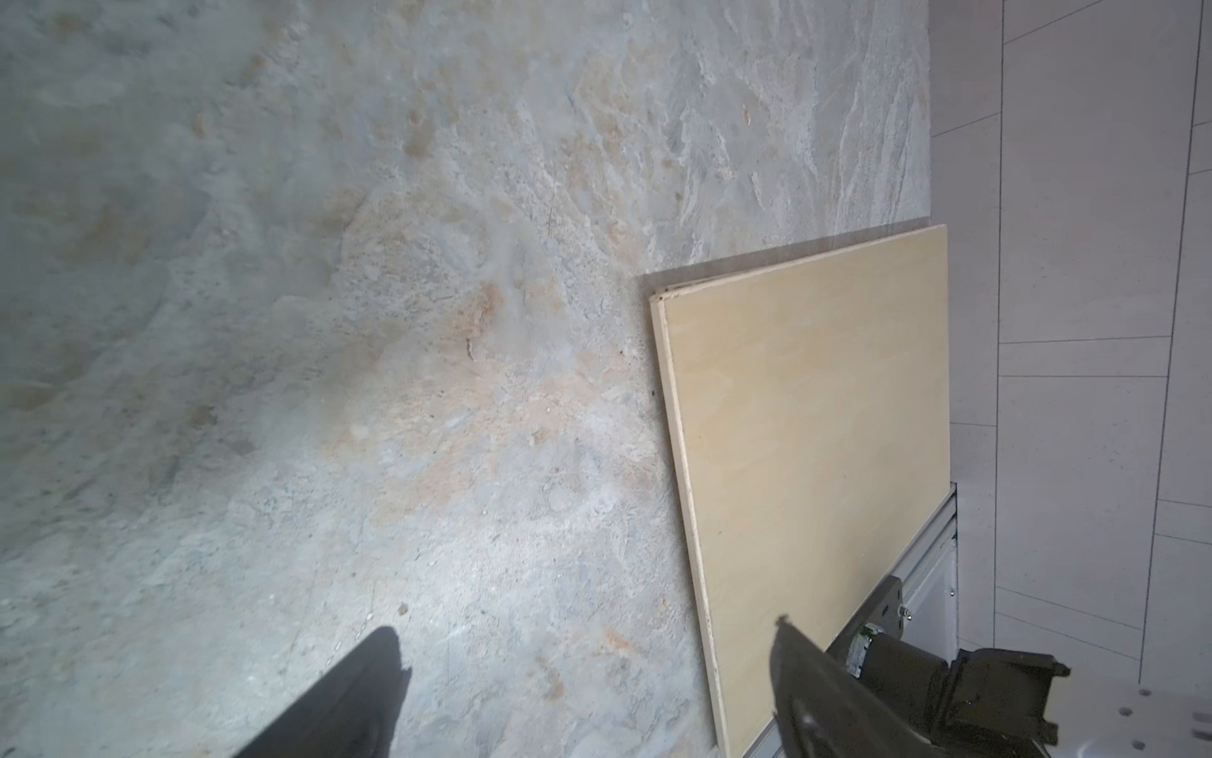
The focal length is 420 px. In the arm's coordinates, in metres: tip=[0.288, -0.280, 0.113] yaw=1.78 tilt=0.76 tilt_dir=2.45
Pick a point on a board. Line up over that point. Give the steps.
Board: pixel (802, 351)
Spot straight below the gripper: (448, 519)
Offset right in the picture ≈ 0.248 m
Offset up in the picture ≈ 0.071 m
Picture right, in the arm's axes = (cos(yaw), sin(yaw)) = (cos(1.78), sin(1.78)) = (-0.208, 0.978)
Picture up, in the arm's axes = (-sin(yaw), cos(yaw)) = (-0.978, -0.208)
Move = offset right * picture right + offset up * picture up = 0.248 * (-0.208, 0.978) + 0.071 * (-0.978, -0.208) = (-0.121, 0.228) m
New position = tip + move = (0.288, -0.280) + (-0.121, 0.228) = (0.167, -0.052) m
Distance to move = sqrt((-0.121)^2 + 0.228^2) = 0.258 m
Already lined up (within 0.02 m)? 0.258 >= 0.02, so no
